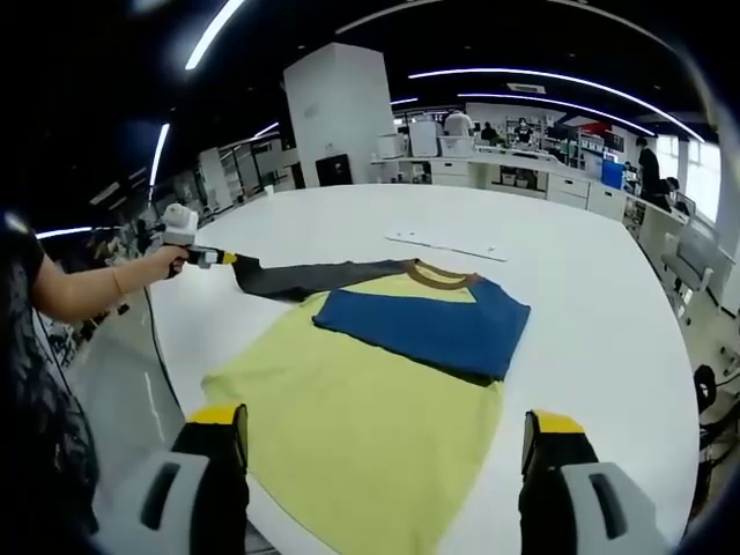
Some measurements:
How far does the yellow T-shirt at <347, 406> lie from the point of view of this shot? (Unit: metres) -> About 0.252 m.
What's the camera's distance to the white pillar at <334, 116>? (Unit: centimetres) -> About 245.2 cm.
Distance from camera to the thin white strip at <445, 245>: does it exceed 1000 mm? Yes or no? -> No.
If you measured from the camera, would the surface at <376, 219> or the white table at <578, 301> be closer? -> The white table at <578, 301>.
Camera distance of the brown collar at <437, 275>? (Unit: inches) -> About 16.6 in.
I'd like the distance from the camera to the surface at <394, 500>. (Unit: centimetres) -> About 16.2 cm.
